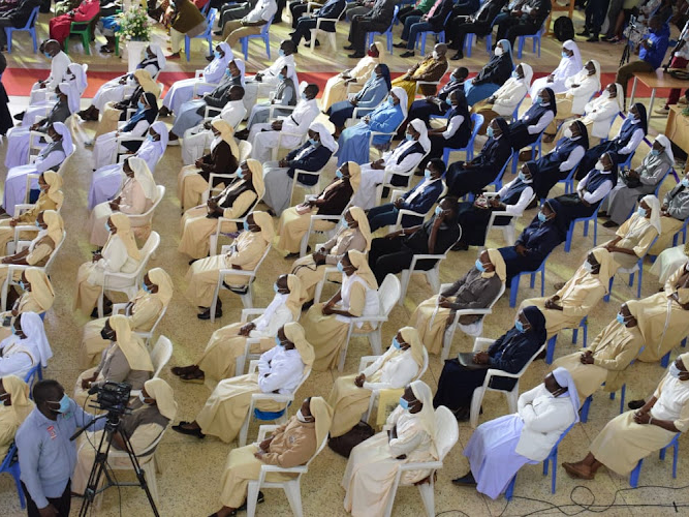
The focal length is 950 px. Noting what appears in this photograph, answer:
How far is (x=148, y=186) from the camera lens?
861 centimetres

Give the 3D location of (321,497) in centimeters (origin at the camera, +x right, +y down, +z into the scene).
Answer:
(-15, 160, 634)

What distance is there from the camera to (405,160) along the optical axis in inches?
376

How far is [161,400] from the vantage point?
5.95m

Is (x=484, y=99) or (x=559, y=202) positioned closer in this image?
(x=559, y=202)

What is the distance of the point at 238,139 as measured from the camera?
11026mm

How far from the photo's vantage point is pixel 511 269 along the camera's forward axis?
8.32 m

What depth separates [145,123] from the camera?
994 cm

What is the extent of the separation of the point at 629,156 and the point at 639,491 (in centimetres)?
438

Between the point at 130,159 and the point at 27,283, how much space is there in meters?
1.93

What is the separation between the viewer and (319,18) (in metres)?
14.1

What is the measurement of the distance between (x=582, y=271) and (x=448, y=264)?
169cm

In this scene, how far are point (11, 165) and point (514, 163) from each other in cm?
559

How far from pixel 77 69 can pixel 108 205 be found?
2538 mm

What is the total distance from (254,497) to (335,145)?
449 cm

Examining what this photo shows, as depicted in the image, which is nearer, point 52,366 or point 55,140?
point 52,366

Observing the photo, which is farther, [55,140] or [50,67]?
[50,67]

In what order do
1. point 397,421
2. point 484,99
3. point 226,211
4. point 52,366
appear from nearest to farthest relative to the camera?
point 397,421, point 52,366, point 226,211, point 484,99

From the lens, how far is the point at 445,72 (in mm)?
12907

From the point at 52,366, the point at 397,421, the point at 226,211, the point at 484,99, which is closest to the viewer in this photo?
the point at 397,421

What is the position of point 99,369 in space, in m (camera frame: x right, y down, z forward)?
(-1.72, 0.78, 6.64)

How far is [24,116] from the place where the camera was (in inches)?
409

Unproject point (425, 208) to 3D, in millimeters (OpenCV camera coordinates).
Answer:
(758, -472, 8955)
